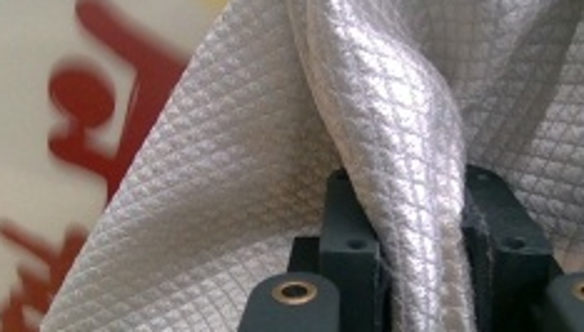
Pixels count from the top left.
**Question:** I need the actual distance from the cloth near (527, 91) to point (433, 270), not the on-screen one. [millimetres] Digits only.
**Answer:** 42

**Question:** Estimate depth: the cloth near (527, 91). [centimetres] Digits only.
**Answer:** 9.7

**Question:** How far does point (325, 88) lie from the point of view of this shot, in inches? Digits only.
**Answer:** 3.6

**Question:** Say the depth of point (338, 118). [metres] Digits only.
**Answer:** 0.090

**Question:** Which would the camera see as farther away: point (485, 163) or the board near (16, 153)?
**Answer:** board near (16, 153)

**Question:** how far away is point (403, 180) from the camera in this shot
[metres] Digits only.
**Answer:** 0.085

